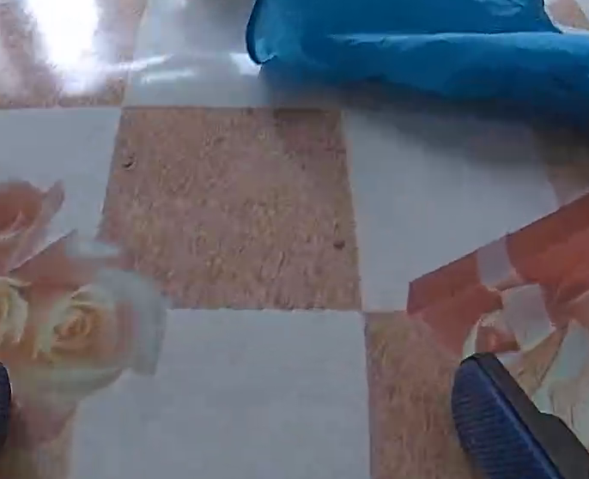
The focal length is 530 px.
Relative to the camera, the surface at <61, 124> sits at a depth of 144 mm.
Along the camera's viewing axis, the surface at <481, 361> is 108 mm out.
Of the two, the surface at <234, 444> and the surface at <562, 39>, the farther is the surface at <562, 39>.
